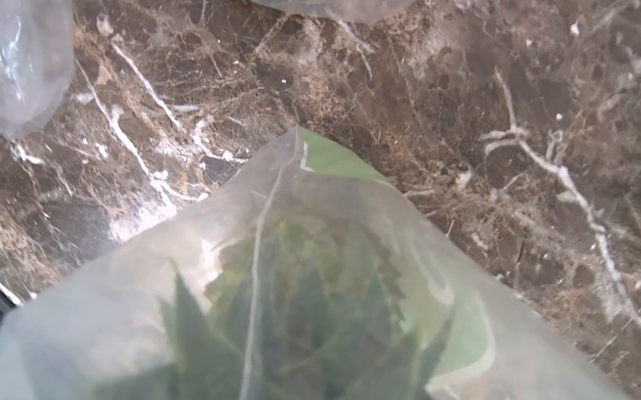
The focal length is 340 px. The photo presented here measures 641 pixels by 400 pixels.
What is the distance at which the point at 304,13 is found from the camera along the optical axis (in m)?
0.260

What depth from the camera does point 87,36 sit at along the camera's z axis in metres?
0.259

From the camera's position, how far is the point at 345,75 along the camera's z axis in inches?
10.39

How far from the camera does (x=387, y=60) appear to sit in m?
0.263

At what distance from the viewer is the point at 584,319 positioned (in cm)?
28.1

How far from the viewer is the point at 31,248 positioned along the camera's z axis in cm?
27.6

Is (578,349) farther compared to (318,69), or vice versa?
(578,349)

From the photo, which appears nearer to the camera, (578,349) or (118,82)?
(118,82)

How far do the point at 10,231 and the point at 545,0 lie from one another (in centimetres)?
46.2

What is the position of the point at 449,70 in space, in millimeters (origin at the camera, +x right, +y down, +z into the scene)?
(94, -89, 264)

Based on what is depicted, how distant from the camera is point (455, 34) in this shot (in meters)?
0.262

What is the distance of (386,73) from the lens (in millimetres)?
264

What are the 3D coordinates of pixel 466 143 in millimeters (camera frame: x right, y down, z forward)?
(108, -39, 269)

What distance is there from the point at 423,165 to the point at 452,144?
2.6 centimetres

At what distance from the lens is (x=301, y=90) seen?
10.41 inches

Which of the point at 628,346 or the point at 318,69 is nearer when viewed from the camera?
the point at 318,69

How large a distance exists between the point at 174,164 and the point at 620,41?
339mm

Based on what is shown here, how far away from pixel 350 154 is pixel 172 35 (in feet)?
0.542

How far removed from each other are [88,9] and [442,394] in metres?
0.343

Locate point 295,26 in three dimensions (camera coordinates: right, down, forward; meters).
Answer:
(-0.021, -0.123, 0.260)

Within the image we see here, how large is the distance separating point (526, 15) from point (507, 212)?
0.435 ft
